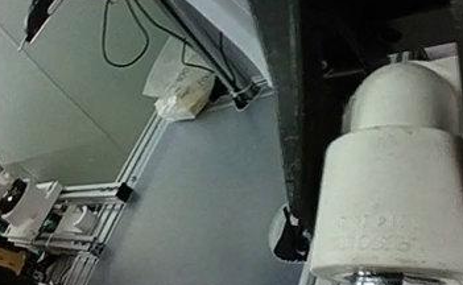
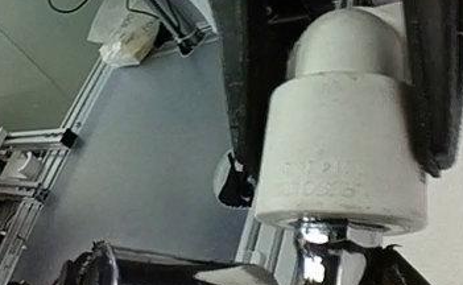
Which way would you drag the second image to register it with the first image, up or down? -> down
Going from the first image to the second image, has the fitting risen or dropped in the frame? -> risen
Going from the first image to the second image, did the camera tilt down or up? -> down
